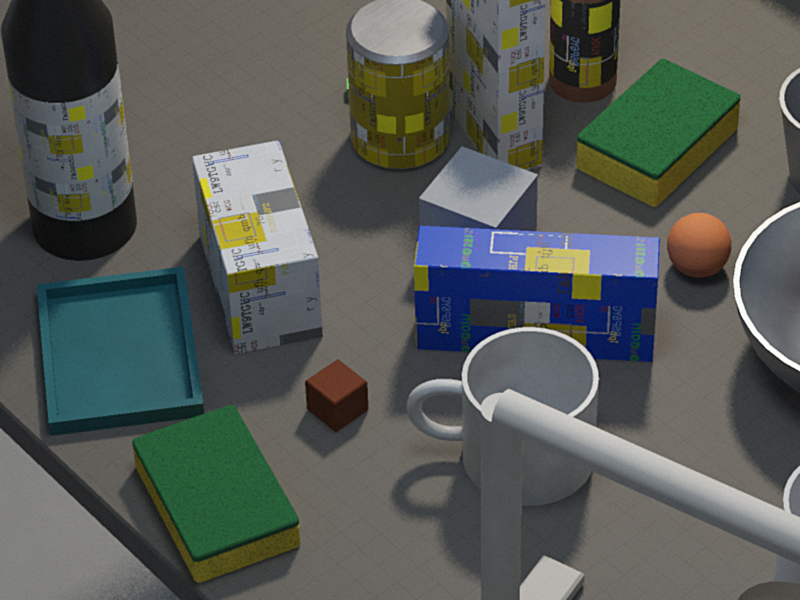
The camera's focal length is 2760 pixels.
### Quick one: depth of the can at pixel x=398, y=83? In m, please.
1.97 m.

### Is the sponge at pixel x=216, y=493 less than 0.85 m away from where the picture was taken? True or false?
False.

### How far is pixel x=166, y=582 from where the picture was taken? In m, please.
1.80 m.

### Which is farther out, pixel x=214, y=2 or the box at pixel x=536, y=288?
Pixel x=214, y=2.

